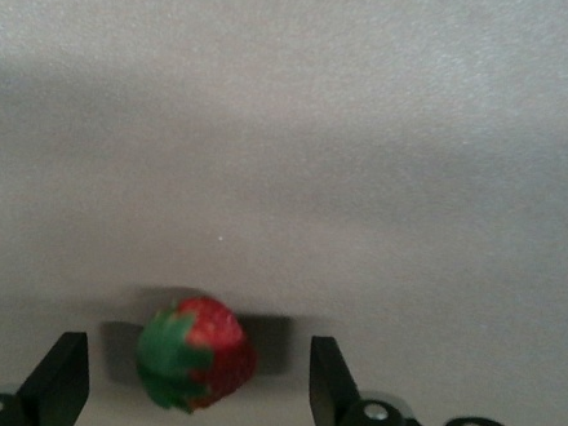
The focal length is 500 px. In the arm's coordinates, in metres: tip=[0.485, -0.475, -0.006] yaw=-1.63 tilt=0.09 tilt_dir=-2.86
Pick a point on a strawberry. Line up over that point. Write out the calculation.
Strawberry: pixel (195, 353)
Going straight down, the gripper lands at: (198, 374)
Offset right in the picture: about 0.001 m
Offset up in the picture: about 0.020 m
Picture right, in the arm's axes = (cos(yaw), sin(yaw)) = (cos(-1.63), sin(-1.63)) = (-0.059, -0.998)
Picture up, in the arm's axes = (-sin(yaw), cos(yaw)) = (0.998, -0.059)
Move = offset right * picture right + offset up * picture up = 0.001 * (-0.059, -0.998) + 0.020 * (0.998, -0.059) = (0.020, -0.002) m
Goal = tip + move = (0.485, -0.475) + (0.020, -0.002) = (0.505, -0.477) m
Distance to move = sqrt(0.020^2 + (-0.002)^2) = 0.02010 m
Lined up before moving (within 0.02 m)? 0.02010 >= 0.02, so no
